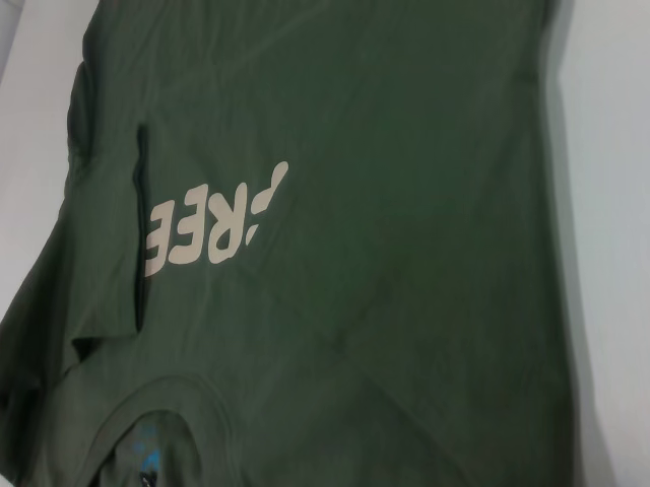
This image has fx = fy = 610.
Straight-line distance, the lettering @ [225, 242] to pixel [513, 222]? I need it in millimeters. Just the number.
Answer: 187
Who is nearer to the camera, pixel [331, 191] or pixel [153, 413]?
Answer: pixel [331, 191]
i need the depth for the lettering @ [225, 242]
I need it in millimeters. Just the number.
Answer: 369
From where this photo was taken, how far away is pixel [513, 222]? I need it in millimeters. Just the number.
Answer: 239
